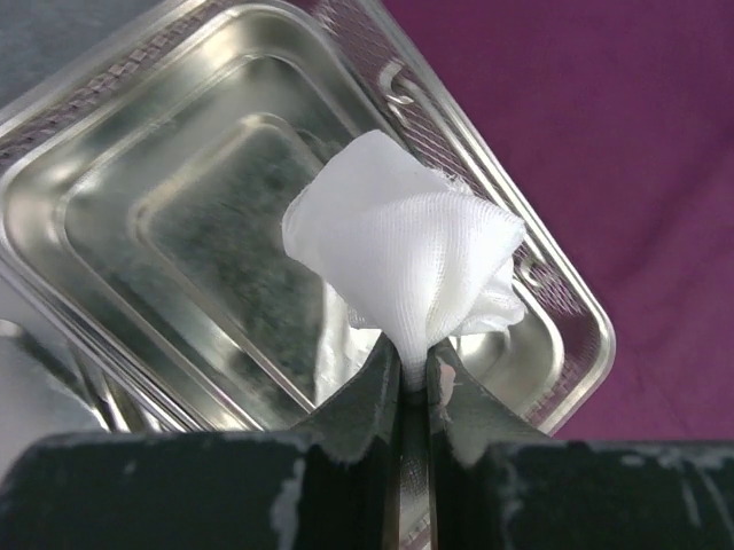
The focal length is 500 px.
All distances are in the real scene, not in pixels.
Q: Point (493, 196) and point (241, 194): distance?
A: About 5.0 inches.
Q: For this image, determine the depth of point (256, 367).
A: About 10.6 inches.
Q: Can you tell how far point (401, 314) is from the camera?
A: About 4.6 inches.
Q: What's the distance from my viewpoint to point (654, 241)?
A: About 12.6 inches.
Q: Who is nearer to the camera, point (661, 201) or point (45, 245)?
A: Point (45, 245).
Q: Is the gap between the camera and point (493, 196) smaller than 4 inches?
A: No.
